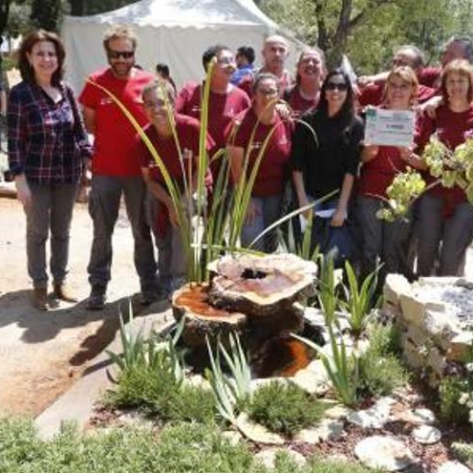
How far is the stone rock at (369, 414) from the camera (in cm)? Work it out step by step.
Endpoints: (350, 422), (396, 400)
True span ≈ 23.3 cm
Apparent span = √((396 − 350)² + (422 − 400)²) = 51 px
Focal length ≈ 700 px
Distance from the camera = focal length × true span ÷ apparent span = 700 × 23.3 ÷ 51 = 319.8 cm
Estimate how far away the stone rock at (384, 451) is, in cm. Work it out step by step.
Endpoints: (354, 447), (415, 459)
True span ≈ 26.0 cm
Apparent span = √((415 − 354)² + (459 − 447)²) = 62 px
Distance from the camera = focal length × true span ÷ apparent span = 700 × 26.0 ÷ 62 = 293.5 cm
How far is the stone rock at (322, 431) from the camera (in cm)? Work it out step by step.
Endpoints: (294, 437), (344, 426)
True span ≈ 22.1 cm
Apparent span = √((344 − 294)² + (437 − 426)²) = 51 px
Distance from the camera = focal length × true span ÷ apparent span = 700 × 22.1 ÷ 51 = 303.3 cm
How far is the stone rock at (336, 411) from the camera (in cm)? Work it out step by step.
Endpoints: (324, 411), (352, 411)
True span ≈ 12.6 cm
Apparent span = 352 − 324 = 28 px
Distance from the camera = focal length × true span ÷ apparent span = 700 × 12.6 ÷ 28 = 315.0 cm
